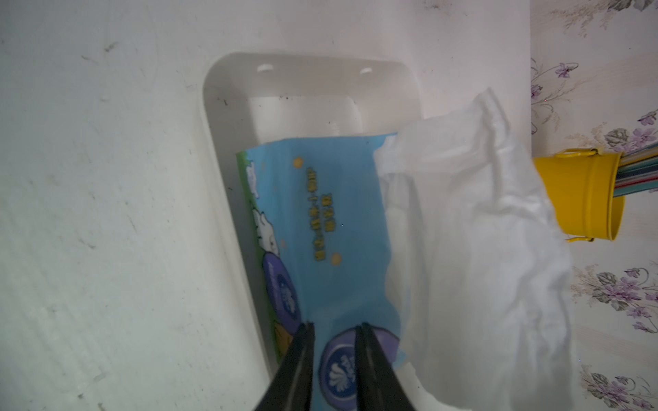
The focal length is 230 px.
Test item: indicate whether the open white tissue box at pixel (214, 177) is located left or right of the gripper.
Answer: left
